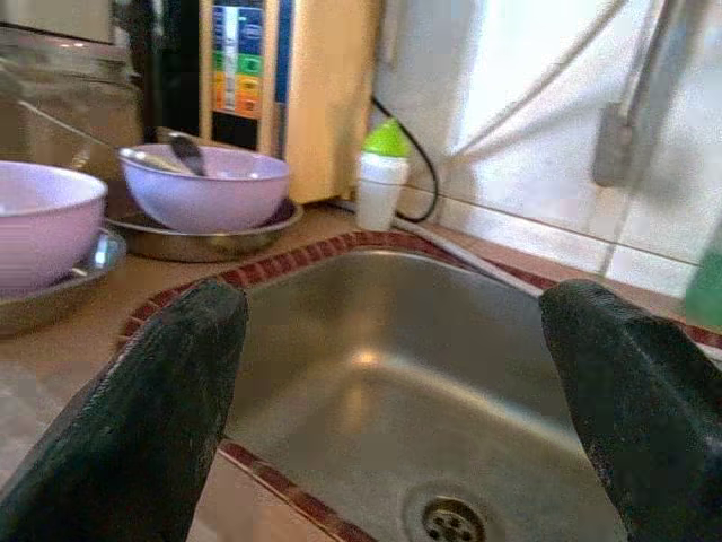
Estimate the distance between the camera and the surface at (530, 461). (Unit: millimeters) -> 421 mm.
How long would a straight line from the surface at (602, 190) to the surface at (221, 119) be in millimeters? -> 397 mm.
How far does the camera sit from the surface at (602, 190) in millimeters? -> 450 mm.
